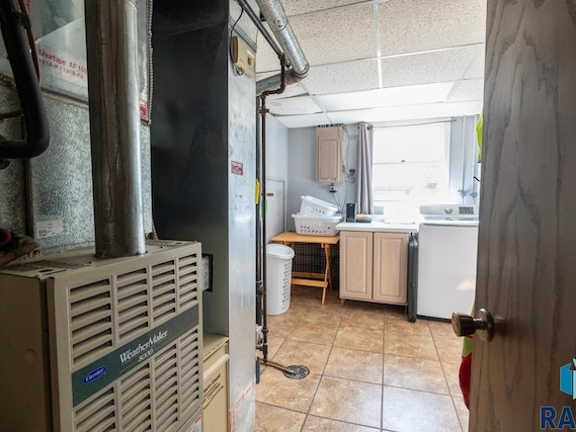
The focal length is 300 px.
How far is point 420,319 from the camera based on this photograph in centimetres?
306

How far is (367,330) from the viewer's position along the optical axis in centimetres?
283

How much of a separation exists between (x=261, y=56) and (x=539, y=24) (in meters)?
2.00

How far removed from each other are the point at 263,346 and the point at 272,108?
8.06 feet

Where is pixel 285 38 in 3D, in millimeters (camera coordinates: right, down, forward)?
(-10, -907, 1544)

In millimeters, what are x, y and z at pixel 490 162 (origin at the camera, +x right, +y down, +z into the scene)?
(498, -132, 741)

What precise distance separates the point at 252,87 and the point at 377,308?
110 inches

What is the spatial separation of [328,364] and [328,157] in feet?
8.69

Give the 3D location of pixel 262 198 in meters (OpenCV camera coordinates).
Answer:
(-0.17, -0.12, 2.09)

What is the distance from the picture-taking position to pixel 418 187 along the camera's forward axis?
4.00 m

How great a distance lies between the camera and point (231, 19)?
3.98ft

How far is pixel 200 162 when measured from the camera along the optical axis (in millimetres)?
1267

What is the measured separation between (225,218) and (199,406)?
0.66m

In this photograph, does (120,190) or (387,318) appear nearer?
(120,190)

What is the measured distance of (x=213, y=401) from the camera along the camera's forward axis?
1.16 meters

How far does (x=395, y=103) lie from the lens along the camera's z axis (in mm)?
3247

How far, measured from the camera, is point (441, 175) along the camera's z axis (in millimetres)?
3888

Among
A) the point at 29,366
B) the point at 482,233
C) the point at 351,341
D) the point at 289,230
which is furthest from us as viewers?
the point at 289,230

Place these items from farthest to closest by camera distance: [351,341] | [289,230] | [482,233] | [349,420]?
[289,230] → [351,341] → [349,420] → [482,233]

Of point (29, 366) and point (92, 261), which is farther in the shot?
point (92, 261)

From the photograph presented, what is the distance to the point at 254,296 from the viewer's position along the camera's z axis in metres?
1.50

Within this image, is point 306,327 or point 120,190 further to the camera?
point 306,327

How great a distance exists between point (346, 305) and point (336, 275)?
721 mm
